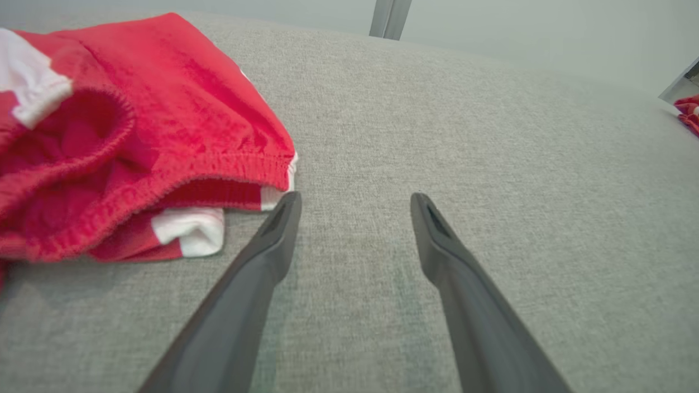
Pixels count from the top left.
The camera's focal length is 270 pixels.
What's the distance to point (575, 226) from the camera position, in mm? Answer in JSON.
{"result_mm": 160}
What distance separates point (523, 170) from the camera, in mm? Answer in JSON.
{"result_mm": 183}
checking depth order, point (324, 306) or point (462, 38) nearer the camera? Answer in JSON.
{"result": "point (324, 306)"}
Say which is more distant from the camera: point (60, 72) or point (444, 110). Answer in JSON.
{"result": "point (444, 110)"}
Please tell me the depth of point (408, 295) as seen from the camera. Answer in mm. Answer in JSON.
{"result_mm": 116}
